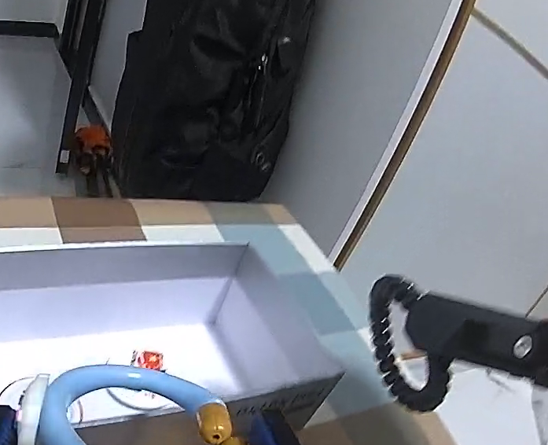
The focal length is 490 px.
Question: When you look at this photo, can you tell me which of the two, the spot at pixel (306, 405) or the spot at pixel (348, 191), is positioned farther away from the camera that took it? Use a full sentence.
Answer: Given the spot at pixel (306, 405) and the spot at pixel (348, 191), the farther one from the lens is the spot at pixel (348, 191).

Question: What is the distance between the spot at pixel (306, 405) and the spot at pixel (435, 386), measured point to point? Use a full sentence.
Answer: The distance from the spot at pixel (306, 405) to the spot at pixel (435, 386) is 7.7 centimetres.

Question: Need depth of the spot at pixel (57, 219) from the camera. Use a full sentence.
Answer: The depth of the spot at pixel (57, 219) is 32.7 centimetres.

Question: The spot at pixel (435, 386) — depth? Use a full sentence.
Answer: From the lens, the spot at pixel (435, 386) is about 15.7 centimetres away.

